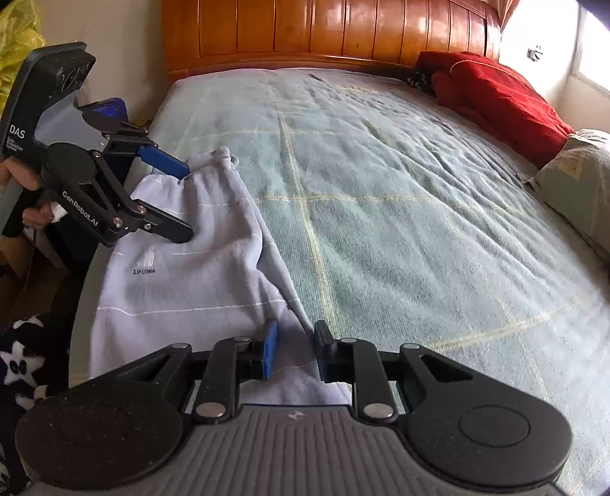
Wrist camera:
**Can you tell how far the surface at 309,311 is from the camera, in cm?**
17.7

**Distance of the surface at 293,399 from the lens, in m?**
0.119

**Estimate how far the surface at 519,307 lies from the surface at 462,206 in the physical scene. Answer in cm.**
14.2

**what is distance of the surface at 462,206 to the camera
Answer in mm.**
296

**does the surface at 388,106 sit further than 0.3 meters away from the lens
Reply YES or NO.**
YES.

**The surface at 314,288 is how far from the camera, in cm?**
19.0

